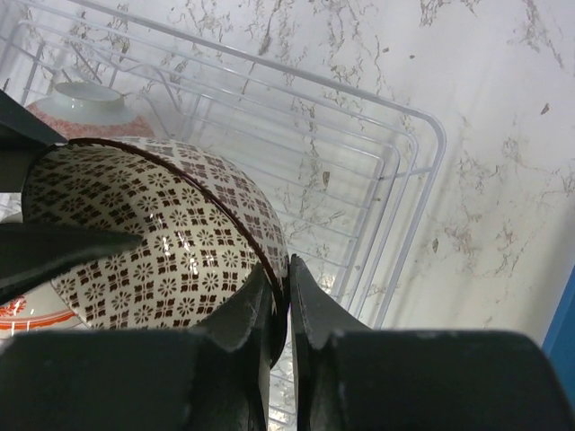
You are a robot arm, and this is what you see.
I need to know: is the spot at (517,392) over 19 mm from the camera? Yep.
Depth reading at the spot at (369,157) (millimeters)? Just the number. 354
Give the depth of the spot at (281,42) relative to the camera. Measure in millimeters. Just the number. 359
